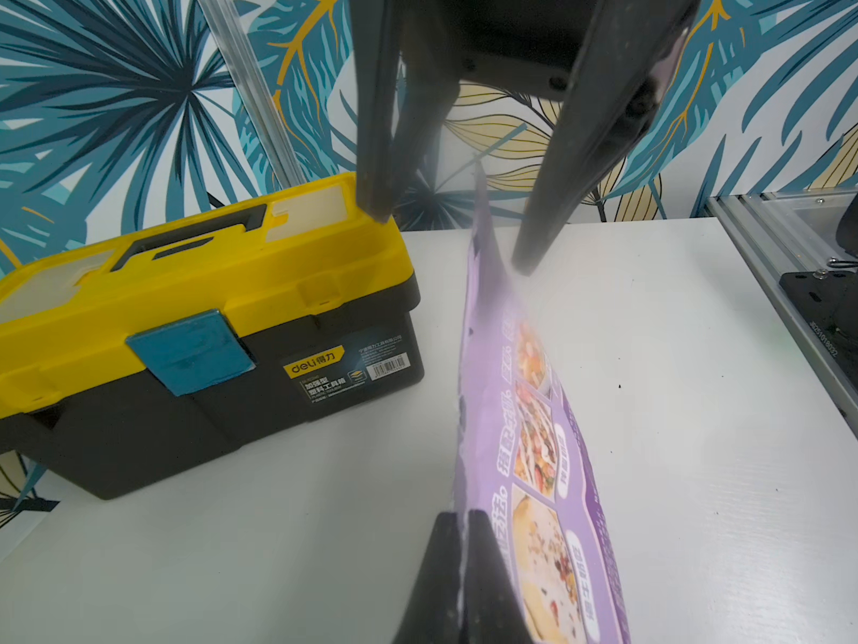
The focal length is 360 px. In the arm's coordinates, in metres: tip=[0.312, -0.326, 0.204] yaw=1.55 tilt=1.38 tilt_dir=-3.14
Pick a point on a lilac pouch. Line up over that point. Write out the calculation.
Lilac pouch: pixel (523, 459)
Going straight down, the gripper lands: below the image
Offset right in the image ≈ 0.019 m
Offset up in the image ≈ 0.035 m
Image right, in the arm's axes = (cos(yaw), sin(yaw)) = (cos(1.55), sin(1.55)) = (0.021, 1.000)
Image up, in the arm's axes = (-sin(yaw), cos(yaw)) = (-1.000, 0.021)
Move = offset right * image right + offset up * image up = 0.019 * (0.021, 1.000) + 0.035 * (-1.000, 0.021) = (-0.035, 0.020) m
New position = tip + move = (0.312, -0.326) + (-0.035, 0.020) = (0.277, -0.306) m
Length of the move = sqrt((-0.035)^2 + 0.020^2) = 0.040 m
Lined up before the move (within 0.02 m)? 0.040 >= 0.02, so no
